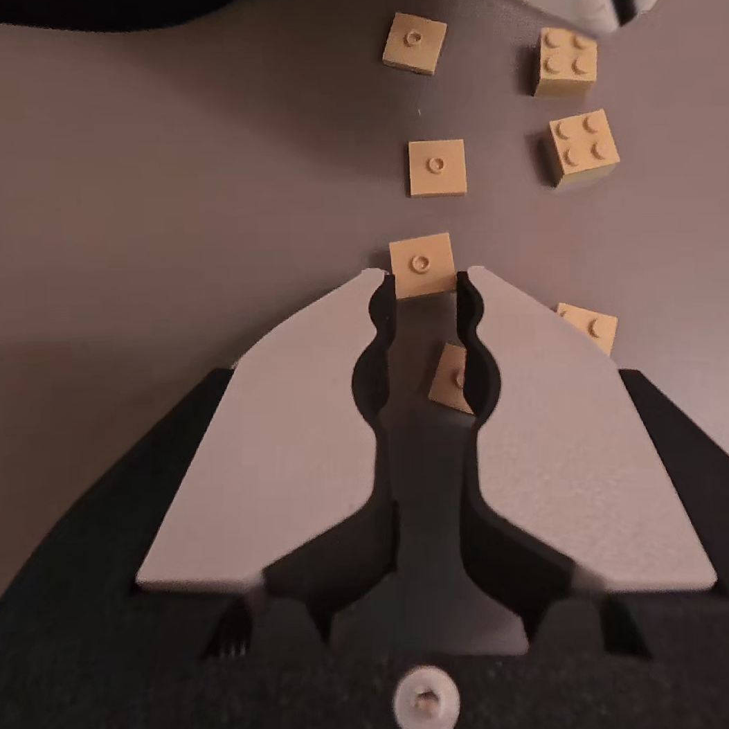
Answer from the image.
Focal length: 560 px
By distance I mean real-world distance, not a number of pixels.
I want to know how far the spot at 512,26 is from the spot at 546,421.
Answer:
~13.5 centimetres
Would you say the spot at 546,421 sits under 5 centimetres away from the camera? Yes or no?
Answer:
No
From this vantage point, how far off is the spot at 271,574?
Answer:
~6.8 centimetres
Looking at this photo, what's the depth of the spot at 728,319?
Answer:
~14.5 centimetres
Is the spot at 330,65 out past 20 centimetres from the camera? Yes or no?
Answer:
No
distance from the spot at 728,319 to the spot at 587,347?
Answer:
~8.0 centimetres
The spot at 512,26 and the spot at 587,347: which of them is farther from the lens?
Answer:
The spot at 512,26
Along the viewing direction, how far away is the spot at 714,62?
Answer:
~15.0 centimetres
